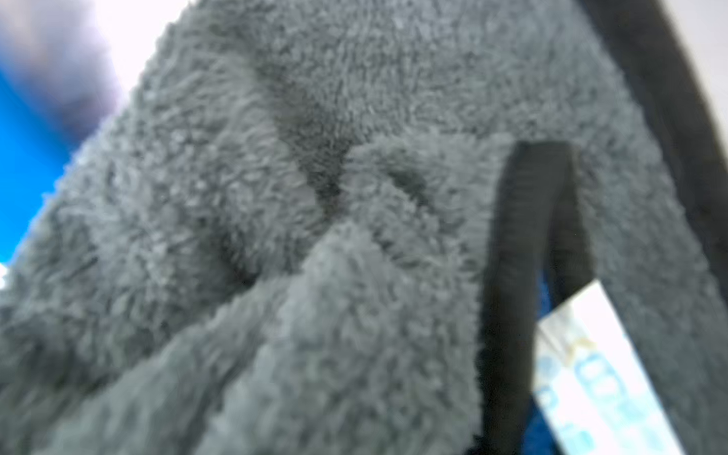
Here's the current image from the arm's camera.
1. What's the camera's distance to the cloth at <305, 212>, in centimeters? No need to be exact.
7 centimeters
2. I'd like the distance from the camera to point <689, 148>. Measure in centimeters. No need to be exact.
7 centimeters
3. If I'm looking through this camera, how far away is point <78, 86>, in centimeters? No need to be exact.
11 centimeters
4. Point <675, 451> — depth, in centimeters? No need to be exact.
7 centimeters
